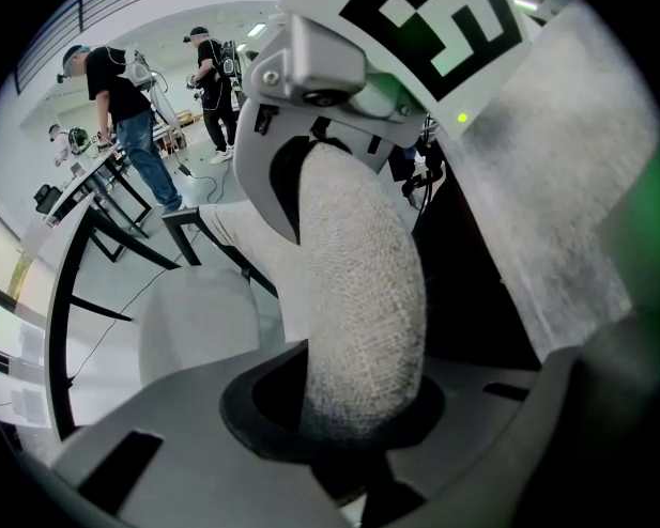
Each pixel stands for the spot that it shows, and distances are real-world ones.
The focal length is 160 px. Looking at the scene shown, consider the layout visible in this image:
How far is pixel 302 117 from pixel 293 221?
0.072 meters

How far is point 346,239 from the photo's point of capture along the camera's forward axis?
0.228 ft

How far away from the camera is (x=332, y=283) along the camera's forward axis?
7.1 centimetres

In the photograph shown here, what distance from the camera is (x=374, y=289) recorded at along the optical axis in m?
0.062

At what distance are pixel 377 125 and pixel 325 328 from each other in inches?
4.40

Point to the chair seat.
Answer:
[190, 331]

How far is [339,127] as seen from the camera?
7.2 cm

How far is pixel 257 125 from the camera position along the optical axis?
61 millimetres

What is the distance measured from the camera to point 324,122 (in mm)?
70

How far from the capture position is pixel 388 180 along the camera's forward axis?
1.720m

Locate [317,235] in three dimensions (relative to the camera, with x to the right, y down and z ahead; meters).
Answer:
(-0.006, -0.014, 0.080)

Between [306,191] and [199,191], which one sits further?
[199,191]

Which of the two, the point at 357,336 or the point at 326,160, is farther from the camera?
the point at 326,160

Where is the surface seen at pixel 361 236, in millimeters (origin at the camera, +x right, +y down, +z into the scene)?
(13, -12, 67)

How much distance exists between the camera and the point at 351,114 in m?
0.065

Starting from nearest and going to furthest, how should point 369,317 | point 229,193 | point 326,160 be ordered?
1. point 369,317
2. point 326,160
3. point 229,193

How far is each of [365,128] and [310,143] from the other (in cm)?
3.4

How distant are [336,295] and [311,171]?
77 mm
